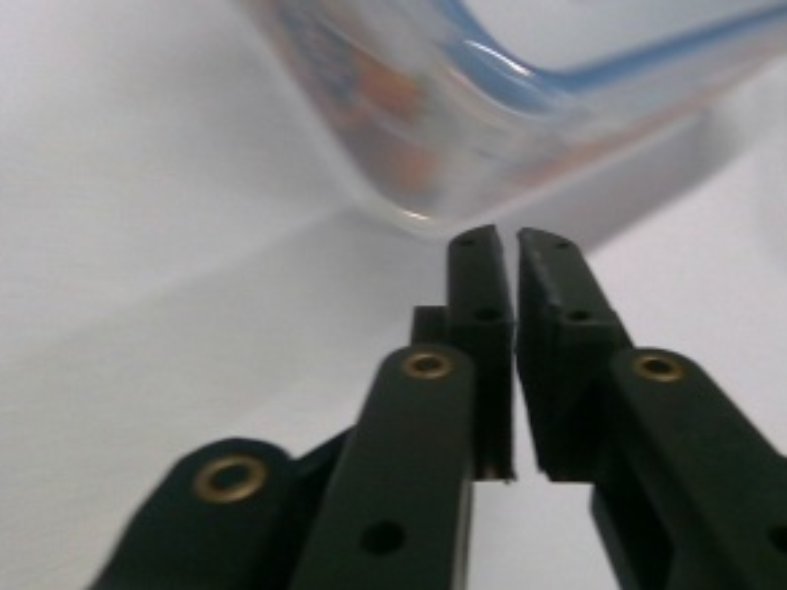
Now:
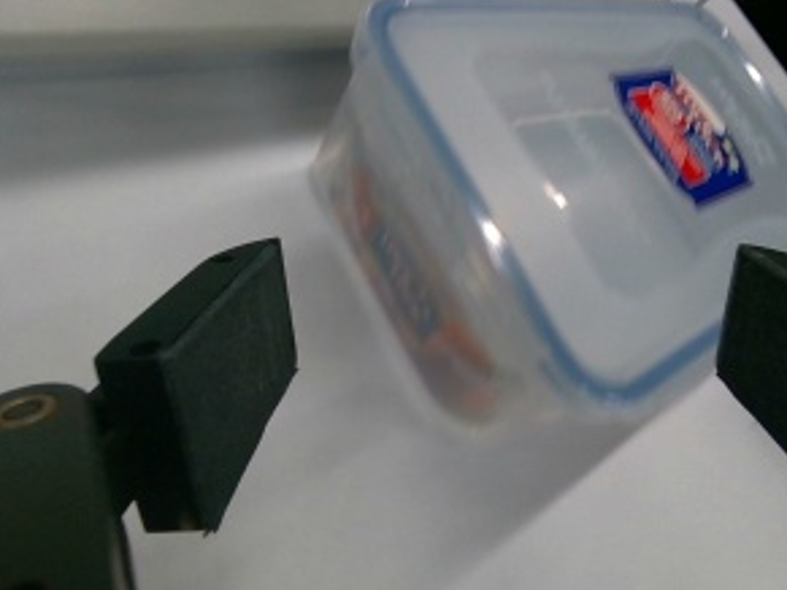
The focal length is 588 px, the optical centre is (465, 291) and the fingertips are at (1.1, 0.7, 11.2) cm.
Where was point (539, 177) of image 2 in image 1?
out of view
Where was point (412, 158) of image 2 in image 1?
out of view
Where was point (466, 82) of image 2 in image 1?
out of view
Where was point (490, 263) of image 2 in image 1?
out of view
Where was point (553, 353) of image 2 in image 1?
[453, 20]
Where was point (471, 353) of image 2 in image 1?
[391, 95]
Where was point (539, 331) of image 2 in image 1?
out of view
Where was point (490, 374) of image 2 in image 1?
[416, 113]
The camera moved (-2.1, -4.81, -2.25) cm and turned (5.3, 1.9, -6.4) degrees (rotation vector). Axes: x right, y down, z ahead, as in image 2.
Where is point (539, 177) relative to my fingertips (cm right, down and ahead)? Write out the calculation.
In image 1: out of view, so can't triangulate
Depth by eye ≈ 14.7 cm
Right of the camera = (x - centre x) × depth / focal length = (539 - 465) × 14.7 / 588 = 1.8 cm
Down from the camera = (y - centre y) × depth / focal length = (177 - 291) × 14.7 / 588 = -2.9 cm
Offset = (right, down, depth) - fingertips = (1.8, -2.9, 14.7) - (1.1, 0.7, 11.2) = (0.7, -3.6, 3.5) cm
Would closing now pinch that exact spot? no
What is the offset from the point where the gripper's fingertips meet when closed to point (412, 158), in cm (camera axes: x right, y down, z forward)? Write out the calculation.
In image 1: out of view, so can't triangulate
Depth by eye ≈ 14.3 cm
Right of the camera = (x - centre x) × depth / focal length = (412 - 465) × 14.3 / 588 = -1.3 cm
Down from the camera = (y - centre y) × depth / focal length = (158 - 291) × 14.3 / 588 = -3.2 cm
Offset = (right, down, depth) - fingertips = (-1.3, -3.2, 14.3) - (1.1, 0.7, 11.2) = (-2.4, -3.9, 3.1) cm
Would closing now pinch that exact spot? no
